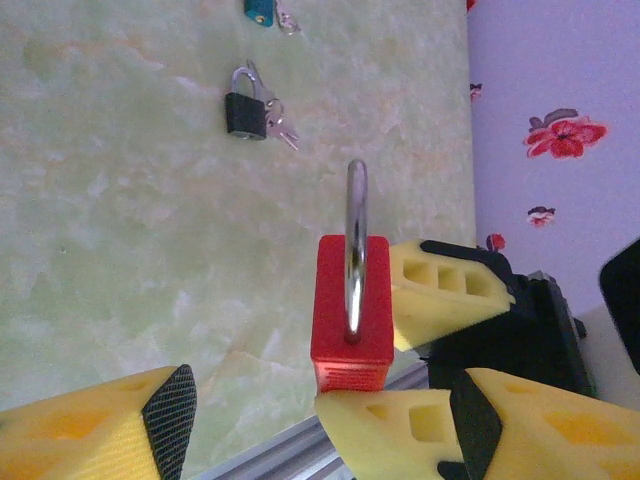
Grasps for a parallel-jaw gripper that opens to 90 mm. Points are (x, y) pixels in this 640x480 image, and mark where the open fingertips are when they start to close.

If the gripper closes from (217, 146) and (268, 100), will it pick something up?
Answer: Yes

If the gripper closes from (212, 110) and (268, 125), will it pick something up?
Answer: Yes

